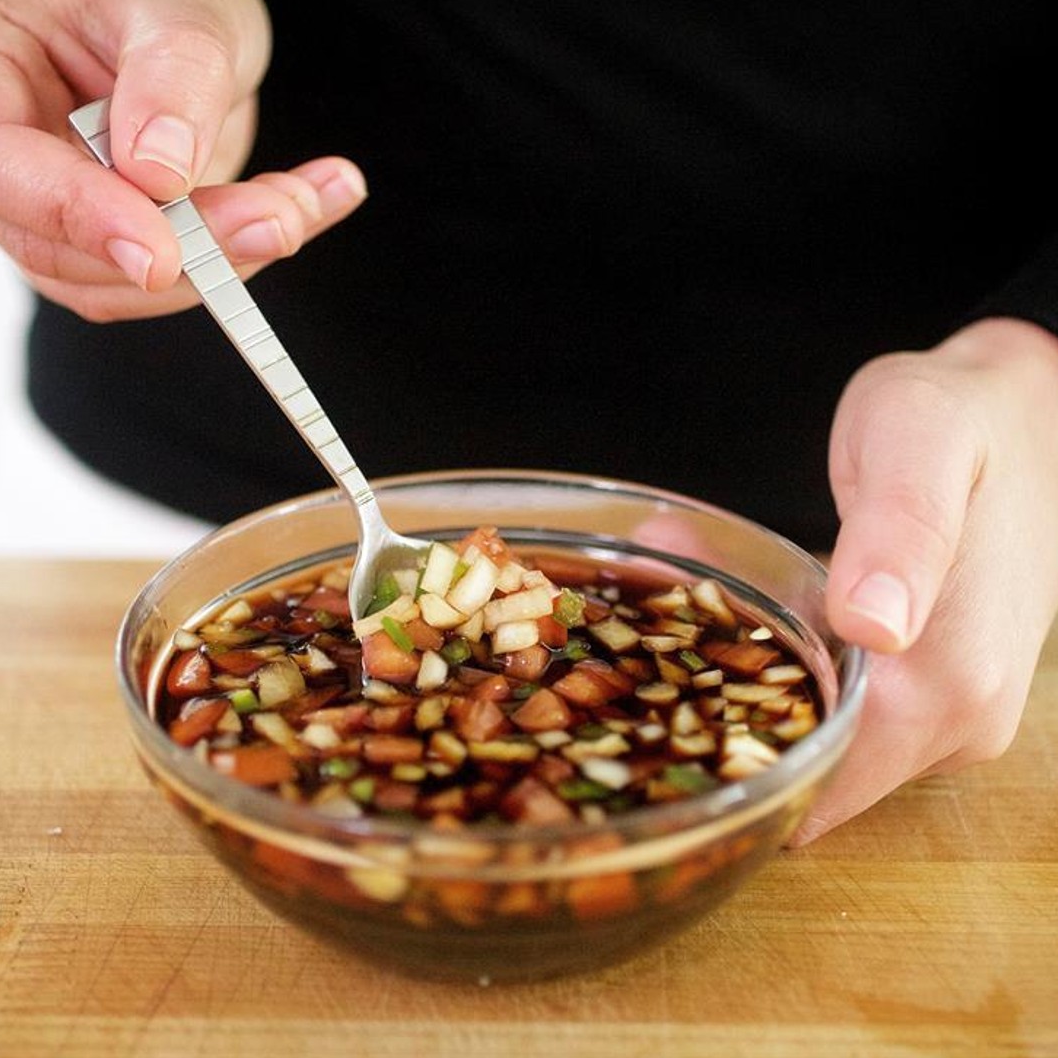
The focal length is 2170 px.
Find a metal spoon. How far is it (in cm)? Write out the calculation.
Location: (271, 370)
Endpoints: (98, 99), (394, 569)
Span in the image = √((394 - 98)² + (569 - 99)²) = 555 px
Physical span ≈ 14.0 cm
Distance from the camera = focal length × physical span / span in the image = 2170 × 14.0 / 555 = 54.7 cm
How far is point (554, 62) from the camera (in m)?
0.714
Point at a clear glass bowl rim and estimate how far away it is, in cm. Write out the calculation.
Location: (374, 829)
Endpoints: (126, 700), (859, 711)
Span in the image = √((859 - 126)² + (711 - 700)²) = 733 px
Physical span ≈ 15.4 cm
Distance from the camera = focal length × physical span / span in the image = 2170 × 15.4 / 733 = 45.6 cm
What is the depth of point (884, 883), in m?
0.532
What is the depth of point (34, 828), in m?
0.556
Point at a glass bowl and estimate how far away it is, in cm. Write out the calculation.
Location: (501, 864)
Endpoints: (141, 757), (856, 724)
Span in the image = √((856 - 141)² + (757 - 724)²) = 716 px
Physical span ≈ 15.3 cm
Distance from the camera = focal length × physical span / span in the image = 2170 × 15.3 / 716 = 46.4 cm
